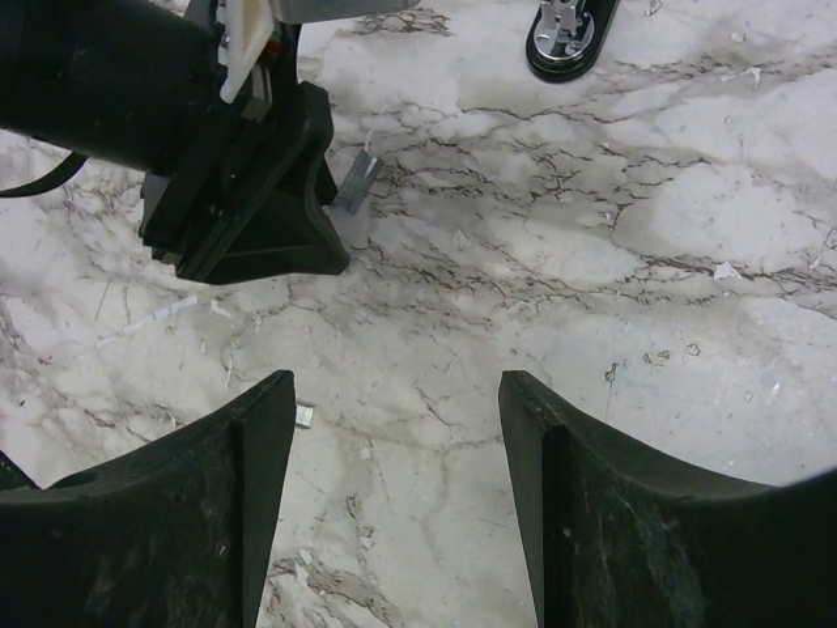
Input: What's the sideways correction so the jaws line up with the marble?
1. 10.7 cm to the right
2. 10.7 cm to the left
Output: 1
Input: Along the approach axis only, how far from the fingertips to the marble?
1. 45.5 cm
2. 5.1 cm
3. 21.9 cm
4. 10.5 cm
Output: 4
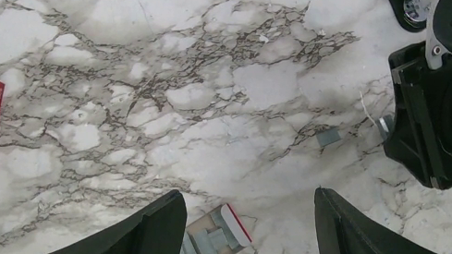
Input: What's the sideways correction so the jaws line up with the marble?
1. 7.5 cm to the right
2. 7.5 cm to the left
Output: 2
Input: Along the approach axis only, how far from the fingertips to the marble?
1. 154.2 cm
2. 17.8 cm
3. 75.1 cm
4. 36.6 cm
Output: 2
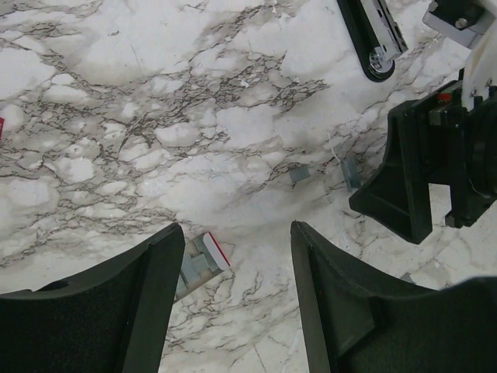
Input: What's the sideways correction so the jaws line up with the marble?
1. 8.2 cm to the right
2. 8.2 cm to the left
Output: 2
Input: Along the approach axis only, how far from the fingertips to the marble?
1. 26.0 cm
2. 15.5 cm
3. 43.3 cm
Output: 2
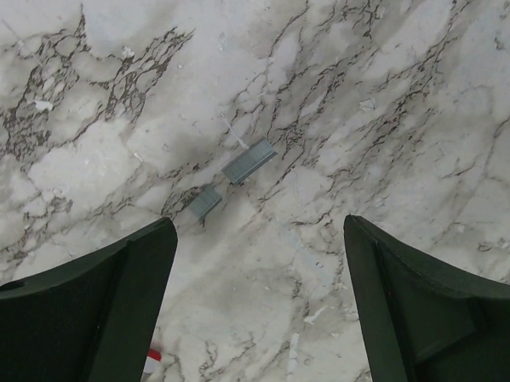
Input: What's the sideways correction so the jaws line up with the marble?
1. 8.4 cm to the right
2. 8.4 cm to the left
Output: 1
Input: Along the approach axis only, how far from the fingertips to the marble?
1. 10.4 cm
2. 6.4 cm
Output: 1
